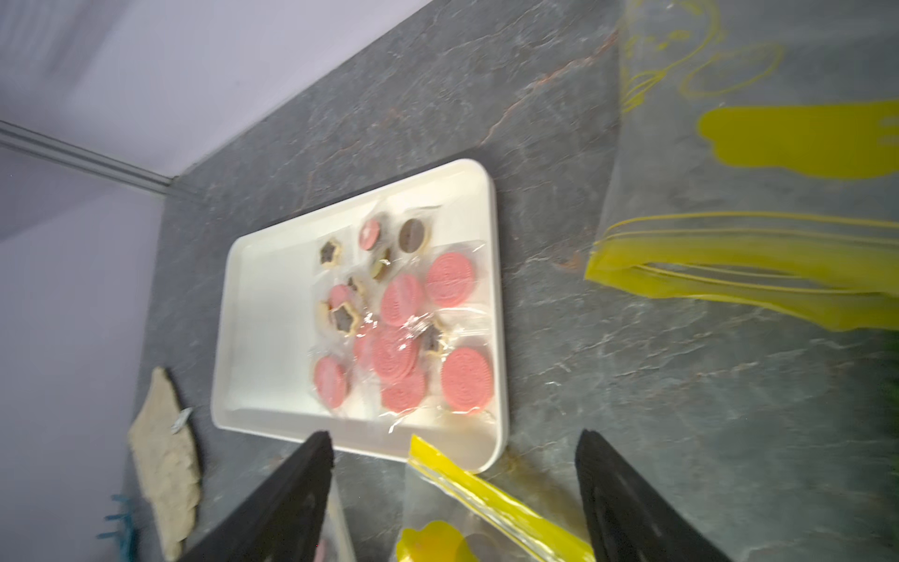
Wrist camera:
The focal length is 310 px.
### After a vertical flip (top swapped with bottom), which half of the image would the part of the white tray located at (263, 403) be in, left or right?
left

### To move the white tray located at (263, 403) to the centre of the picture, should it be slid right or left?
right

